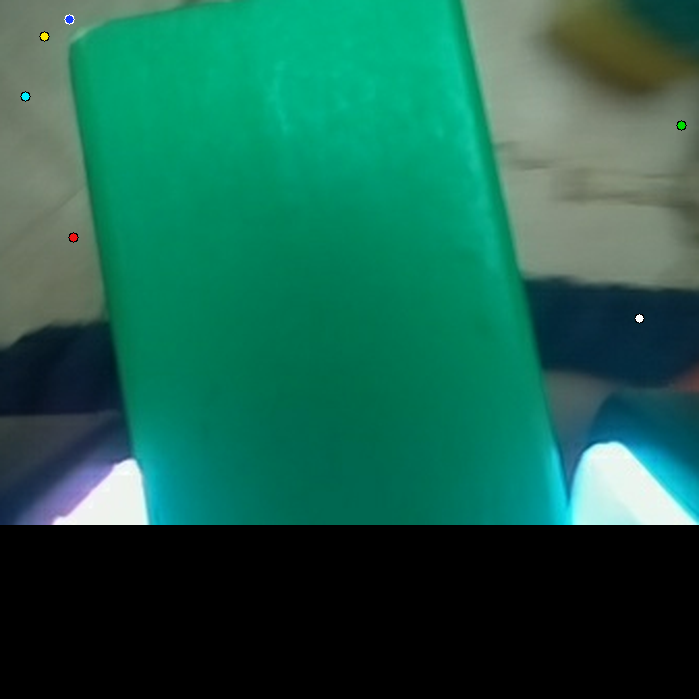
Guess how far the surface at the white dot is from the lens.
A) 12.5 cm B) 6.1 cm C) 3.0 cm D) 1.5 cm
A
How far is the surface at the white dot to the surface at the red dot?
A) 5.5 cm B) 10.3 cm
B
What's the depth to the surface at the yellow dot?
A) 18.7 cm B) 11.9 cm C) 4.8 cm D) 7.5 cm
B
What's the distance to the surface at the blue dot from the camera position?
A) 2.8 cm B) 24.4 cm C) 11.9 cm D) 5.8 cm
C
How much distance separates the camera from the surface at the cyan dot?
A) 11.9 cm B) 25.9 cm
A
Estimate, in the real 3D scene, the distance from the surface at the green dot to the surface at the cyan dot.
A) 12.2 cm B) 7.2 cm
A
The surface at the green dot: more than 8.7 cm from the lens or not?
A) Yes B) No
A
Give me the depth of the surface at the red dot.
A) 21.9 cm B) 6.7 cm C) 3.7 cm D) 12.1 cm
D
